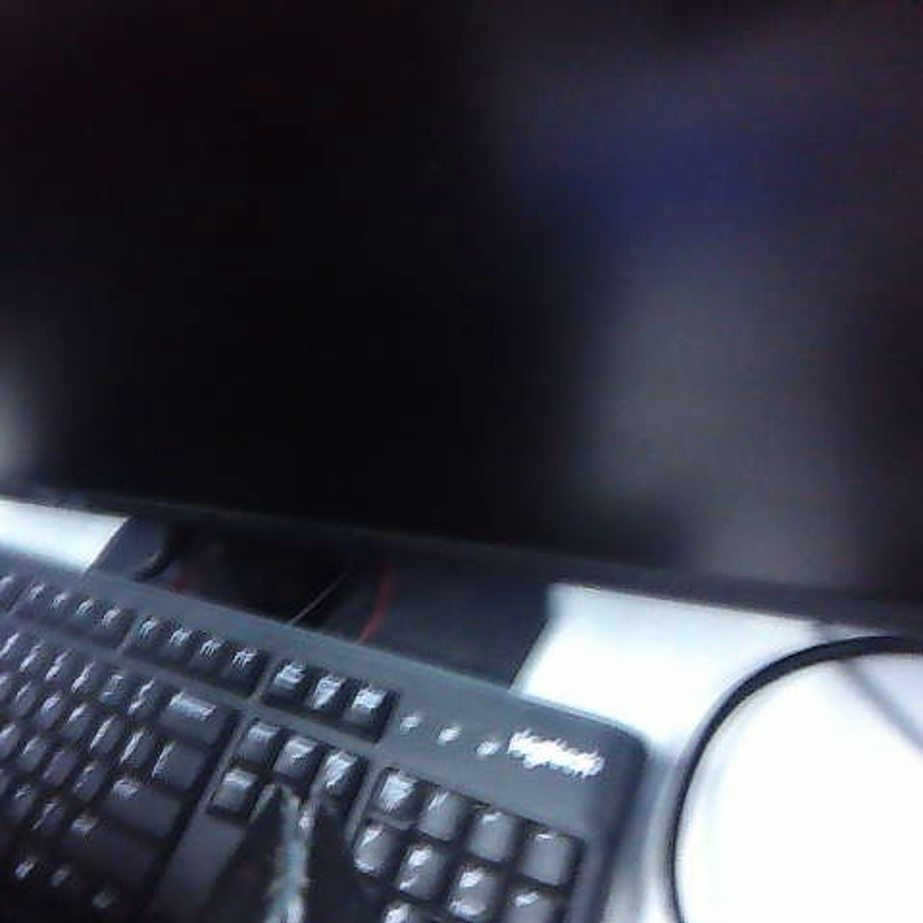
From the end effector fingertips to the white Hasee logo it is 0.22 m.
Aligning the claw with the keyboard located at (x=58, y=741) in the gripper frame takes 0.14 m left and 0.22 m down.
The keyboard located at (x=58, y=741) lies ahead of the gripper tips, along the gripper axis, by 0.20 m.
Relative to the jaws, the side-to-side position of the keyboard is 0.14 m left.
